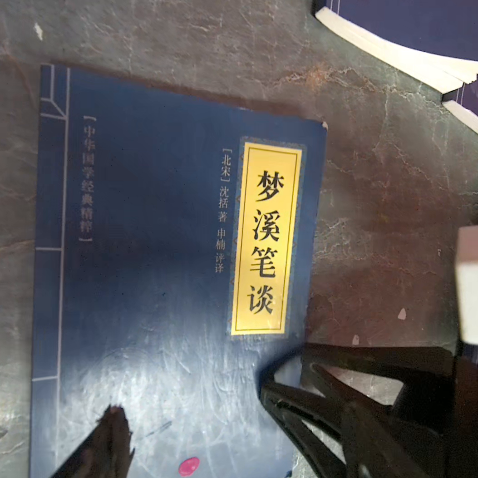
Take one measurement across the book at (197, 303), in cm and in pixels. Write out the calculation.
True span ≈ 13.7 cm
Edges: (34, 287), (304, 315)
Span in pixels = sqrt((304 - 34)^2 + (315 - 287)^2) = 271 px
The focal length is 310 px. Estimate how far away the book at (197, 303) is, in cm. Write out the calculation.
Depth = focal length * true span / span in pixels = 310 * 13.7 / 271 = 15.7 cm
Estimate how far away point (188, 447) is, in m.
0.16
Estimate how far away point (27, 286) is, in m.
0.13
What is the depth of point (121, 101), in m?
0.14
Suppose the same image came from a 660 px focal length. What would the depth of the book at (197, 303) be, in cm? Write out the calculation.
Depth = focal length * true span / span in pixels = 660 * 13.7 / 271 = 33.4 cm
